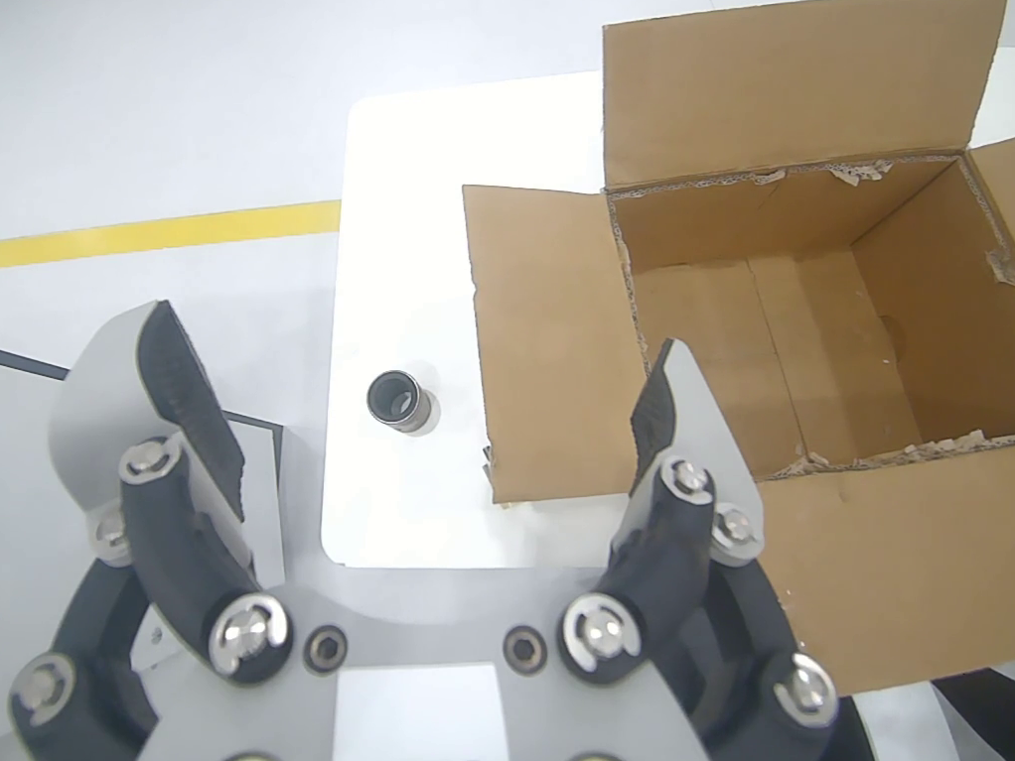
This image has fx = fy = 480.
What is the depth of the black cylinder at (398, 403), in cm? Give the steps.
Physical size ≈ 4.9 cm
Edge pixels: (380, 422), (418, 384)
Size in the image = √((418 − 380)² + (422 − 384)²) = 54 px
Distance from the camera = focal length × physical size ÷ size in the image = 480 × 4.9 ÷ 54 = 43.6 cm
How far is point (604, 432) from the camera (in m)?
0.310
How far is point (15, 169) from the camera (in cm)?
151.6
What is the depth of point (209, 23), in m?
1.655
